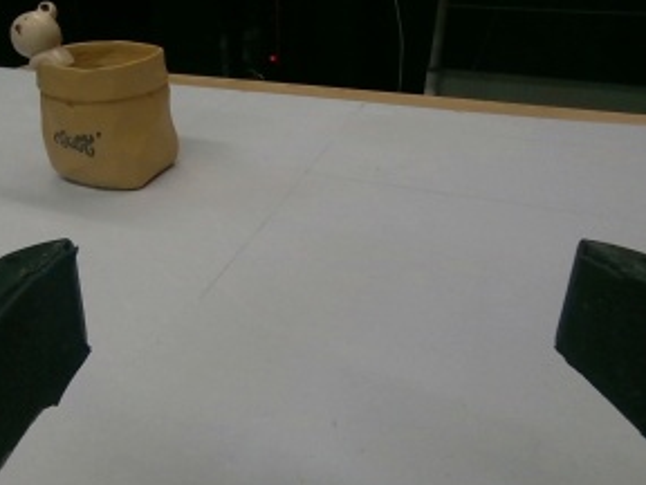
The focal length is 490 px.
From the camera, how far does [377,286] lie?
227 mm

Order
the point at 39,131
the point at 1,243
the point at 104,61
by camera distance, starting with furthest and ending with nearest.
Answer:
the point at 39,131, the point at 104,61, the point at 1,243

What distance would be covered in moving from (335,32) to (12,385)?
5.993 feet

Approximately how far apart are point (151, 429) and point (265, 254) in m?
0.11

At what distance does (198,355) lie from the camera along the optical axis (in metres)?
0.19

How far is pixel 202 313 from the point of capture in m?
0.21

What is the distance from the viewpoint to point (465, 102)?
497 mm

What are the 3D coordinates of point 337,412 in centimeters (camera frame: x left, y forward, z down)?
(-0.5, 16.9, 5.8)

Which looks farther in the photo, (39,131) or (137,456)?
(39,131)

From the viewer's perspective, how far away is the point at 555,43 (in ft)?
5.05

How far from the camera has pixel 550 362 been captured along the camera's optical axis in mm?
191

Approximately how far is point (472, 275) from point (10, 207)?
267mm

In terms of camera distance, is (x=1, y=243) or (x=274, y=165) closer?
(x=1, y=243)

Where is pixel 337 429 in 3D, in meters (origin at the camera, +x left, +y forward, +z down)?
(-0.005, 0.163, 0.063)

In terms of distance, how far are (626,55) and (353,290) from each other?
163.3 cm

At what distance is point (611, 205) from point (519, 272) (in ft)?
0.31

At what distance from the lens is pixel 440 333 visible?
0.663ft

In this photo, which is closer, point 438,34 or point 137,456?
point 137,456

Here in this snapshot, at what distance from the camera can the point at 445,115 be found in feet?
1.36

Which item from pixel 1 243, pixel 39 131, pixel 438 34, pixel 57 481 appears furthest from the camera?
pixel 438 34

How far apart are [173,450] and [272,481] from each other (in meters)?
0.03

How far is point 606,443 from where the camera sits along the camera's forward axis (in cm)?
16.3

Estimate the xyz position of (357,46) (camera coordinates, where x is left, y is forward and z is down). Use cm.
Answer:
(-11.6, 169.4, -67.7)
